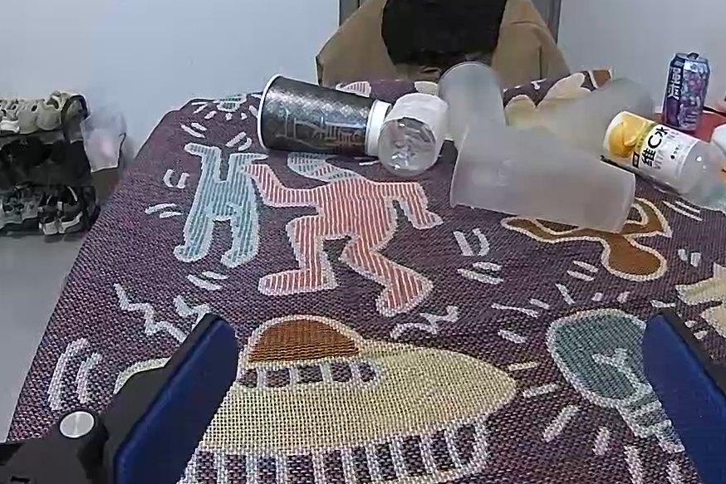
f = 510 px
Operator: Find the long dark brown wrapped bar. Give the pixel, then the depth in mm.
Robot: I can't answer that: there isn't a long dark brown wrapped bar in the photo.
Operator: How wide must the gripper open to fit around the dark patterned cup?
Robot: about 72mm
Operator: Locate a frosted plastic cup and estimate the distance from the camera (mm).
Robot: column 542, row 183, 432mm
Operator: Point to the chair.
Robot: column 529, row 36
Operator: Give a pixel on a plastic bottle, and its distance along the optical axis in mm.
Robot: column 667, row 151, 501mm
